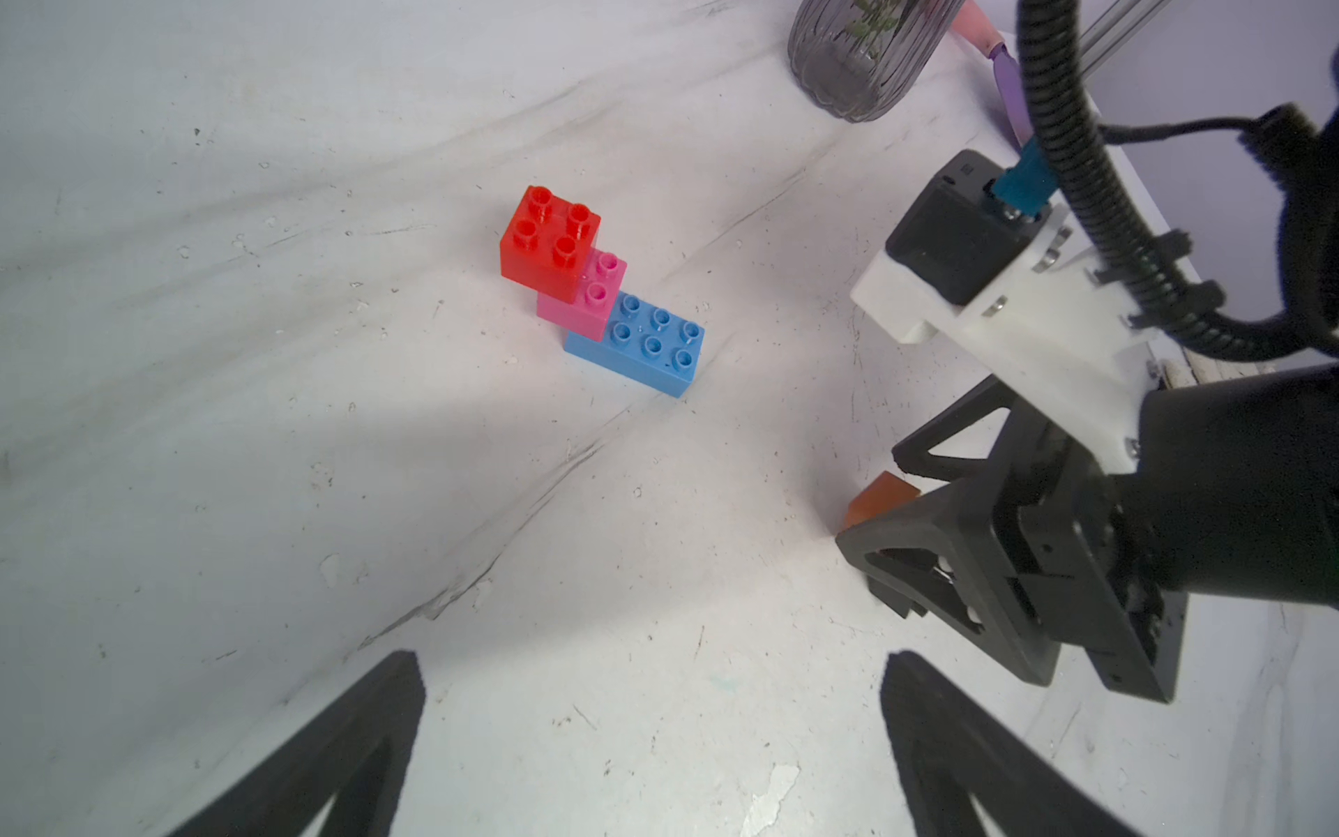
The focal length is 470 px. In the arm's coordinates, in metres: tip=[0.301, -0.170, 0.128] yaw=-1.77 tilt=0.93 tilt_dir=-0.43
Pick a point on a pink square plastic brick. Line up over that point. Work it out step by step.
Pink square plastic brick: at (583, 315)
Where the gripper would land: (579, 661)
Gap right in the image: about -0.012 m
Gap up in the image: about 0.127 m
Image right, in the arm's axes = (cos(yaw), sin(yaw)) = (cos(-1.77), sin(-1.77)) = (-0.198, -0.980)
Image up, in the arm's axes = (-sin(yaw), cos(yaw)) = (0.980, -0.198)
Move = gap right * image right + gap up * image up = -0.012 * (-0.198, -0.980) + 0.127 * (0.980, -0.198) = (0.127, -0.013) m
New position = tip + move = (0.301, -0.170) + (0.127, -0.013) = (0.428, -0.183) m
Distance to move = sqrt(0.127^2 + (-0.013)^2) = 0.128 m
Already lined up (within 0.02 m)? 0.128 >= 0.02, so no
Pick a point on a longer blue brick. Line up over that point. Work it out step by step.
Longer blue brick: at (648, 347)
Where the gripper would land: (579, 661)
Gap right in the image: about 0.021 m
Gap up in the image: about 0.128 m
Image right, in the arm's axes = (cos(yaw), sin(yaw)) = (cos(-1.77), sin(-1.77)) = (-0.198, -0.980)
Image up, in the arm's axes = (-sin(yaw), cos(yaw)) = (0.980, -0.198)
Move = gap right * image right + gap up * image up = 0.021 * (-0.198, -0.980) + 0.128 * (0.980, -0.198) = (0.121, -0.046) m
New position = tip + move = (0.301, -0.170) + (0.121, -0.046) = (0.422, -0.216) m
Distance to move = sqrt(0.121^2 + (-0.046)^2) = 0.129 m
Already lined up (within 0.02 m)? 0.129 >= 0.02, so no
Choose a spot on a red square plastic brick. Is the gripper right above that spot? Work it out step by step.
Red square plastic brick: at (551, 231)
Where the gripper would land: (579, 661)
Gap right in the image: about -0.030 m
Gap up in the image: about 0.146 m
Image right, in the arm's axes = (cos(yaw), sin(yaw)) = (cos(-1.77), sin(-1.77)) = (-0.198, -0.980)
Image up, in the arm's axes = (-sin(yaw), cos(yaw)) = (0.980, -0.198)
Move = gap right * image right + gap up * image up = -0.030 * (-0.198, -0.980) + 0.146 * (0.980, -0.198) = (0.149, 0.000) m
New position = tip + move = (0.301, -0.170) + (0.149, 0.000) = (0.450, -0.170) m
Distance to move = sqrt(0.149^2 + 0.000^2) = 0.149 m
Lined up (within 0.02 m)? 0.149 >= 0.02, so no
